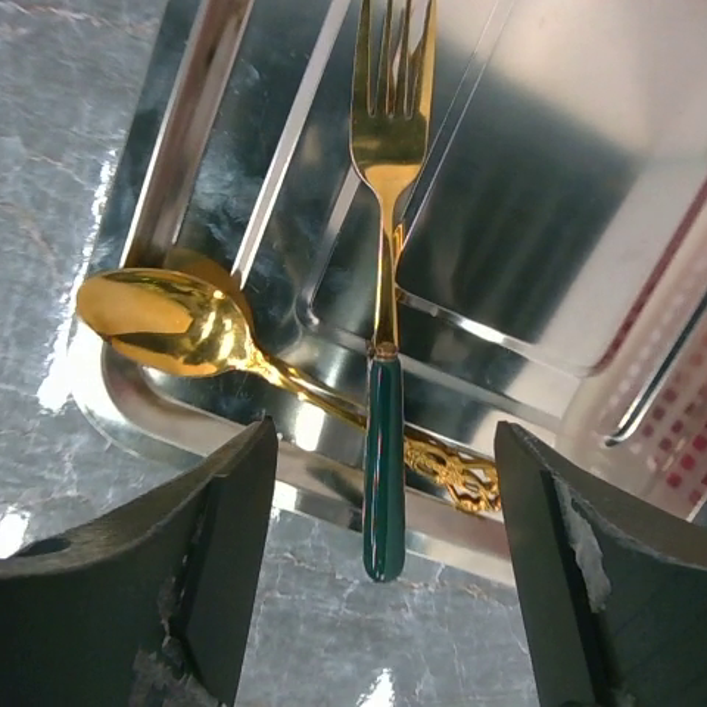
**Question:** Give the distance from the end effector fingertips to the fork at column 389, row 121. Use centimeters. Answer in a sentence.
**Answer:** Measured at the fingertips, my distance to the fork at column 389, row 121 is 9 centimeters.

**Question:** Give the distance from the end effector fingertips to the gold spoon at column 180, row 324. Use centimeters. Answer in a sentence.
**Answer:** Measured at the fingertips, my distance to the gold spoon at column 180, row 324 is 7 centimeters.

